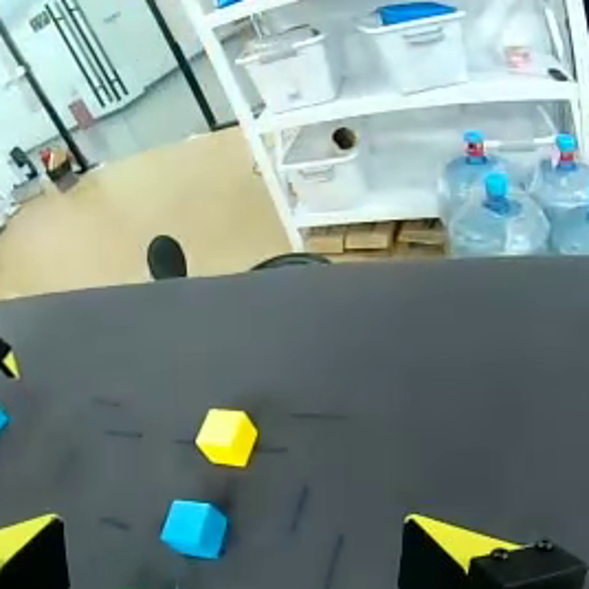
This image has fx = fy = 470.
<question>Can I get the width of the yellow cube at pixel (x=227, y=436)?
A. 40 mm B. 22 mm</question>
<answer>A</answer>
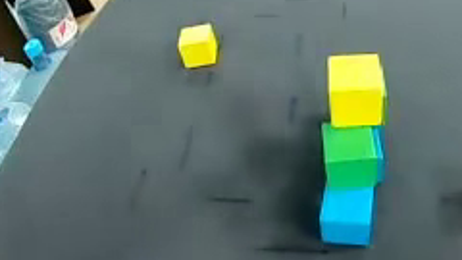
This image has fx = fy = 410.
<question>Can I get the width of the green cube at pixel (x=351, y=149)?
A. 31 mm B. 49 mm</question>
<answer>A</answer>
